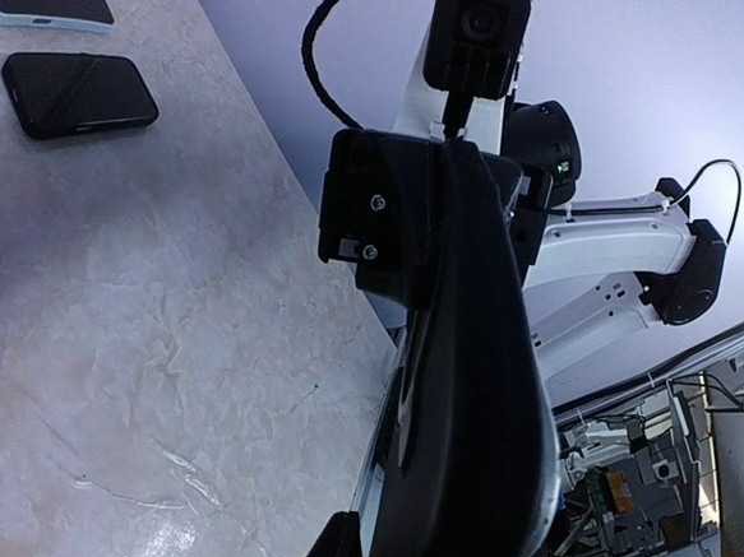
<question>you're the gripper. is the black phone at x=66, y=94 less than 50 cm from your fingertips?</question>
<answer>Yep.</answer>
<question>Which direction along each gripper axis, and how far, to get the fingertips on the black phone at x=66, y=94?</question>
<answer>Left: 24.9 cm, up: 12.2 cm, forward: 21.8 cm.</answer>
